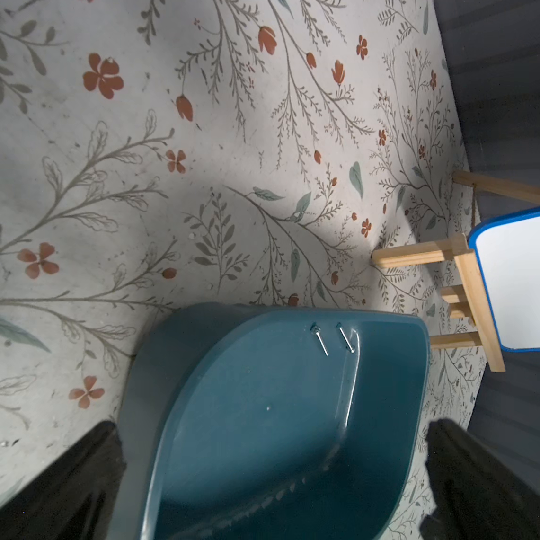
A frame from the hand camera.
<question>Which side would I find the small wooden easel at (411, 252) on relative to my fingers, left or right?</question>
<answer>right</answer>
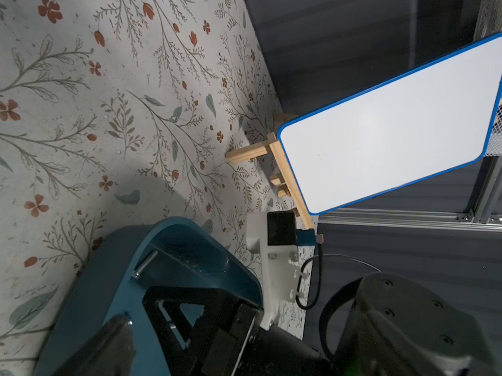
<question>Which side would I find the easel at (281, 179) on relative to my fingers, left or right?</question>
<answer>right</answer>
